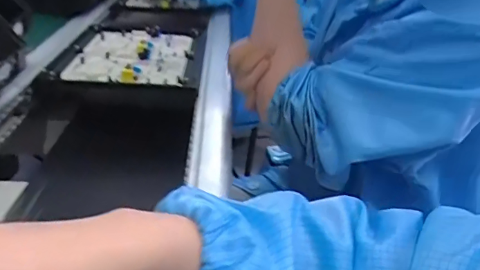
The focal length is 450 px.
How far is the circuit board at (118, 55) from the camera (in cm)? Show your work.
Edges: (59, 74), (187, 80)
Real size ≈ 24.5 cm
Size in the image = sqrt((187 - 59)^2 + (80 - 74)^2) = 128 px
Depth = focal length * real size / size in the image = 450 * 24.5 / 128 = 86.1 cm
